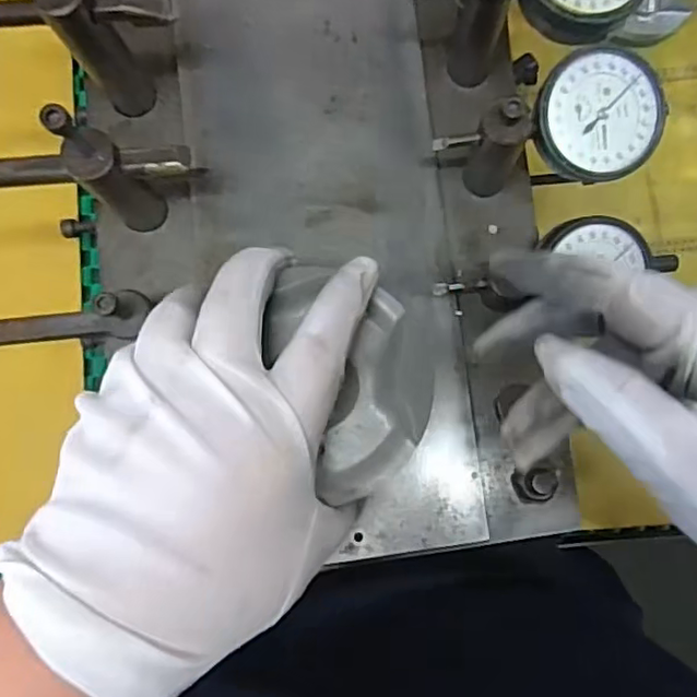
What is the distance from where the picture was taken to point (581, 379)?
0.196 m

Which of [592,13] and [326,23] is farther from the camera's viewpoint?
[326,23]

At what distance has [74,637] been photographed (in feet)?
0.647

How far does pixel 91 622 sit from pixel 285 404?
85 mm

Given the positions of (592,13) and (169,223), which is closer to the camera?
(592,13)

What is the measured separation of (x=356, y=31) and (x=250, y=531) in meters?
0.259

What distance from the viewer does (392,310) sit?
0.860ft

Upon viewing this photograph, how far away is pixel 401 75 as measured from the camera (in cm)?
33.7

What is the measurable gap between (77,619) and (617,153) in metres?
0.267

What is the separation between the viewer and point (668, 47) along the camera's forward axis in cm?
50.2

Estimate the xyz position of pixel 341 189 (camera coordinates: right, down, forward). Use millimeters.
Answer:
(-2, -80, 332)

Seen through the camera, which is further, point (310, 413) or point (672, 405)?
point (310, 413)

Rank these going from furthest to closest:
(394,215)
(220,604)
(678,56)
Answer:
(678,56) → (394,215) → (220,604)

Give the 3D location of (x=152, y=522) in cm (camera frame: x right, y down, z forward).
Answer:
(-5.9, 5.4, 20.7)

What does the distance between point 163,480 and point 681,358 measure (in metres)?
0.166

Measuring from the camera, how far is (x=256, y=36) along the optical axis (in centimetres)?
34.5

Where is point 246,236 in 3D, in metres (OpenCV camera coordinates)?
(-0.048, -0.055, 0.329)

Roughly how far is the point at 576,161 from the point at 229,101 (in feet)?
0.577

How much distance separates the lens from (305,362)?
0.754 ft

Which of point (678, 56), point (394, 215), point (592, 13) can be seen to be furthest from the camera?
point (678, 56)

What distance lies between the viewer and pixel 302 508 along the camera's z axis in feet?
0.753

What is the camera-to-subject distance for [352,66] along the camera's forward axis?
0.339m

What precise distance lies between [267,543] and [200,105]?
0.747ft
